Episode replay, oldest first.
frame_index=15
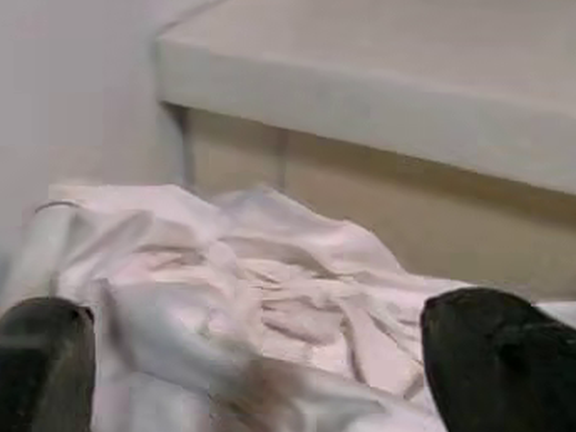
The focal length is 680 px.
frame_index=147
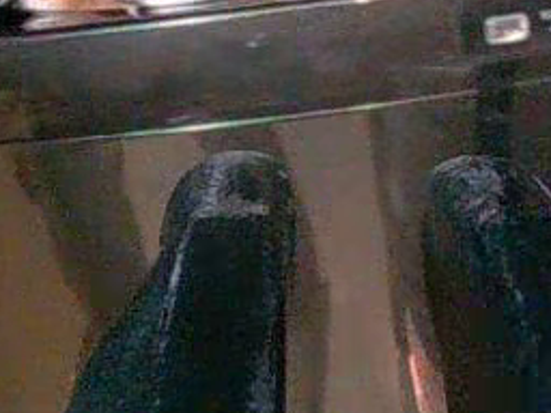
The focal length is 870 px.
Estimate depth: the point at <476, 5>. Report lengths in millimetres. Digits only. 370
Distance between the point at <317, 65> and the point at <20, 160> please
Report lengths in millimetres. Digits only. 157
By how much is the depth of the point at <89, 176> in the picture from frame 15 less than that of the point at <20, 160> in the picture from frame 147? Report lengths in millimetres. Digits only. 114
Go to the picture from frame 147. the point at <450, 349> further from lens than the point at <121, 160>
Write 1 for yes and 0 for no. 0
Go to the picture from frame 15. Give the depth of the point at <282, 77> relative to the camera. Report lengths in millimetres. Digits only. 315
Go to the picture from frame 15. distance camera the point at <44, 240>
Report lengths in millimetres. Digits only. 210
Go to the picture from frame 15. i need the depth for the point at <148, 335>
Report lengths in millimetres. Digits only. 177
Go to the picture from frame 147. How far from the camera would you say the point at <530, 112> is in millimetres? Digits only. 394
